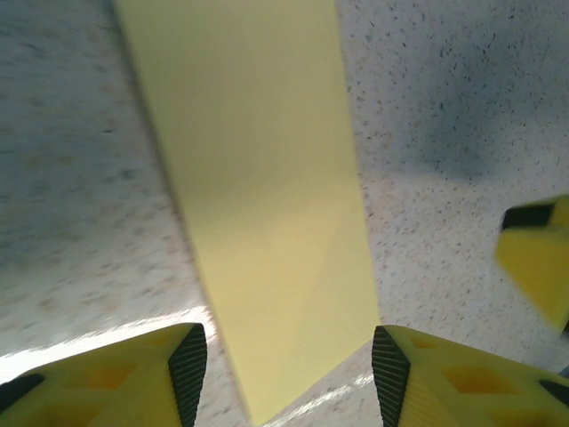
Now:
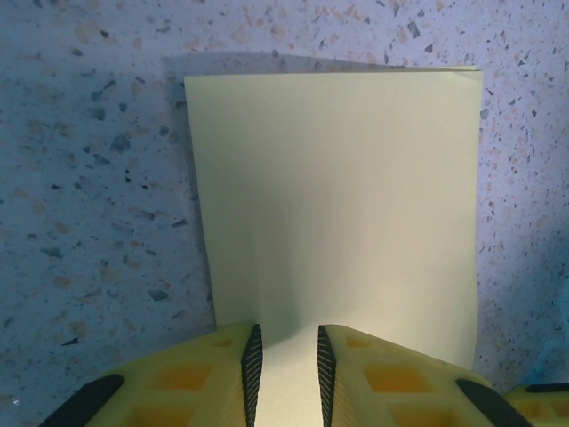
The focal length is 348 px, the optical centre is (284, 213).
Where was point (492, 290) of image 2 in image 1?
[386, 167]
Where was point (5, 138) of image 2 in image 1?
out of view
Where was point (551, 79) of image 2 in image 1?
[414, 24]
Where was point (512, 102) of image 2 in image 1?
[388, 34]
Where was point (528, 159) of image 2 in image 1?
[403, 76]
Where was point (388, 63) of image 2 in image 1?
out of view
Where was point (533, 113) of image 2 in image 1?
[404, 44]
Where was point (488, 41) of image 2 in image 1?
out of view
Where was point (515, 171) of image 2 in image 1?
[394, 82]
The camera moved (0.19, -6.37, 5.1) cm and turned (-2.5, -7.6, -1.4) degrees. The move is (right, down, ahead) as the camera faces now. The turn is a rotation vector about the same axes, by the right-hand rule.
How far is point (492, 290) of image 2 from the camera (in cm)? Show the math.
Same point in image 1: (386, 167)
Lens distortion: small
Corrected for the turn = (386, 167) rotated by (2.5, 7.6, 1.4) degrees = (441, 152)
Disparity in y = 152 - 290 = -138 px
Pixels from centre = 152 - 213 = -61 px
Depth = (focal length × move down - pixels from centre × move ahead) / disparity = (348 × (-6.37) - (-61) × 5.1) / (-138) = (-2216.76 - (-311.1)) / (-138) = -1905.66 / (-138) = 13.8 cm
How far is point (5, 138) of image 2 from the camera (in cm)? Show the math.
Same point in image 1: out of view, so can't triangulate
Depth ≈ 6.3 cm
